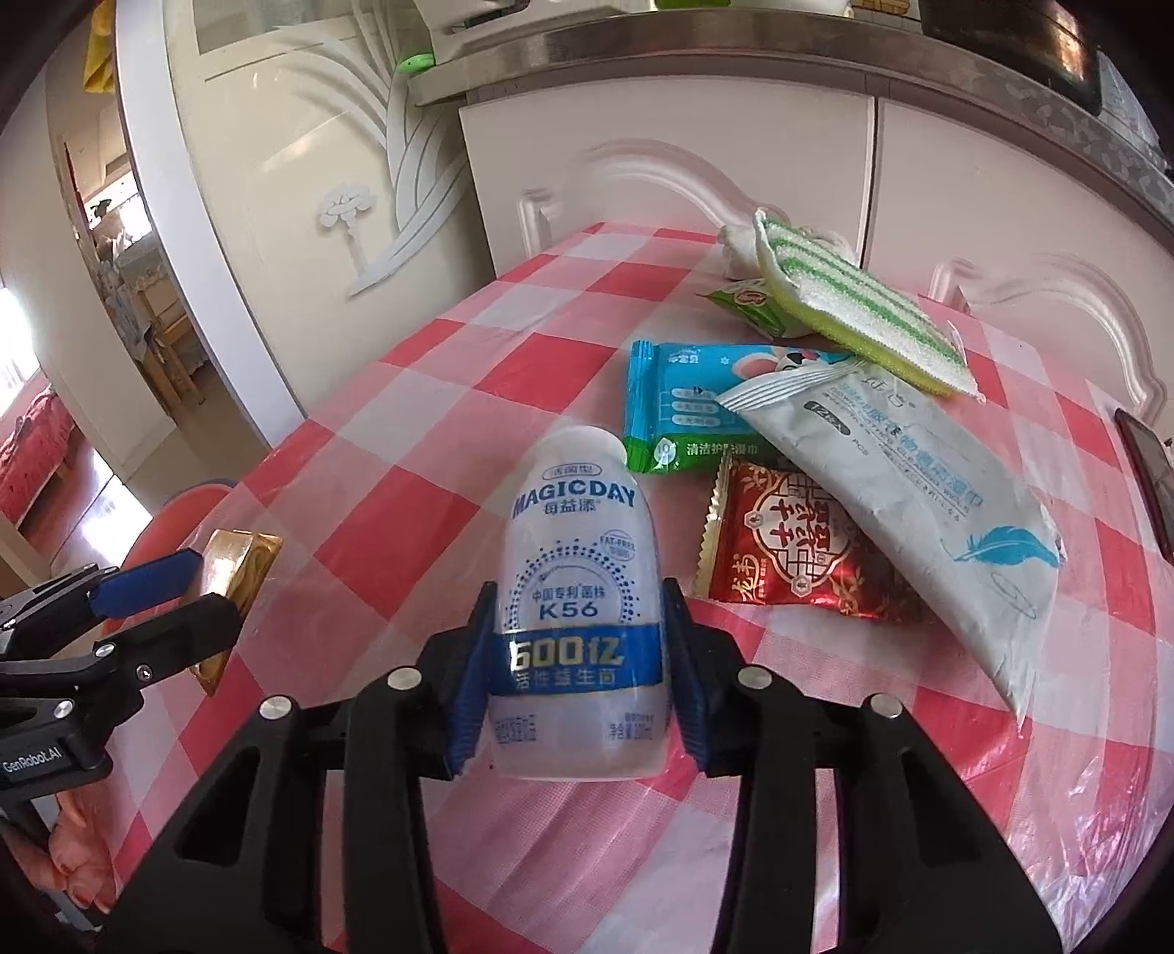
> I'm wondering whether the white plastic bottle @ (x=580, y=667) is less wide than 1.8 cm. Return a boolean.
False
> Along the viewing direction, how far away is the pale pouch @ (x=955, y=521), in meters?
0.10 m
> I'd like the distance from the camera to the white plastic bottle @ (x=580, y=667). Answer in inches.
3 in
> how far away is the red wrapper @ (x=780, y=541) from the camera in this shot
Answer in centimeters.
12 cm
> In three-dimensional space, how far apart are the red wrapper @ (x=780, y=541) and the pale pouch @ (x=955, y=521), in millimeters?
60 mm
